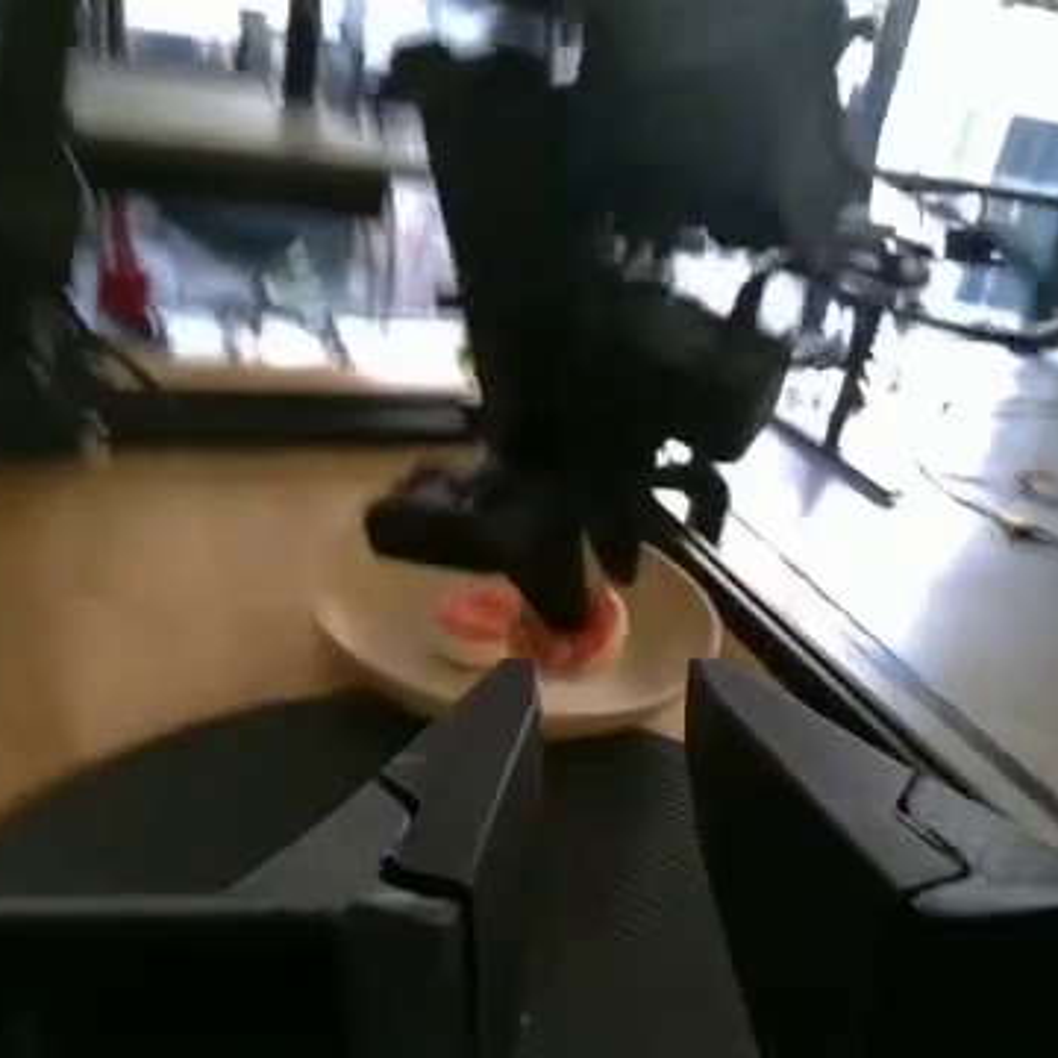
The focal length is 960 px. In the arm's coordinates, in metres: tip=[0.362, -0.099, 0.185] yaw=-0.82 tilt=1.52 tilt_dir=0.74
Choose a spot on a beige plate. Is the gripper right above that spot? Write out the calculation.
Beige plate: pixel (374, 603)
Going straight down, the gripper lands: below the picture
Error right in the picture: about -0.065 m
Error up in the picture: about 0.306 m
Picture right, in the arm's axes = (cos(yaw), sin(yaw)) = (cos(-0.82), sin(-0.82)) = (0.682, -0.731)
Picture up, in the arm's axes = (-sin(yaw), cos(yaw)) = (0.731, 0.682)
Move = error right * picture right + error up * picture up = -0.065 * (0.682, -0.731) + 0.306 * (0.731, 0.682) = (0.179, 0.256) m
Target = tip + move = (0.362, -0.099) + (0.179, 0.256) = (0.541, 0.157) m
Length of the move = sqrt(0.179^2 + 0.256^2) = 0.312 m
Lined up (within 0.02 m)? 0.312 >= 0.02, so no
